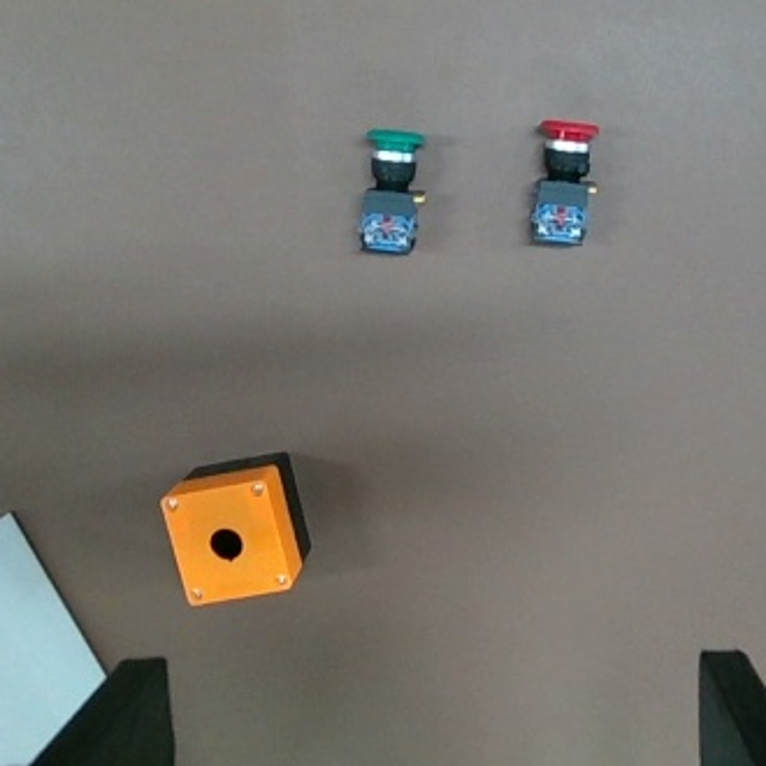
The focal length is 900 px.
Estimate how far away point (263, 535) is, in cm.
58.9
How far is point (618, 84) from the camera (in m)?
0.589
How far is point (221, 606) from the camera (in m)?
0.665
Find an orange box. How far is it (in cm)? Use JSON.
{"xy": [235, 518], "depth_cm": 58.7}
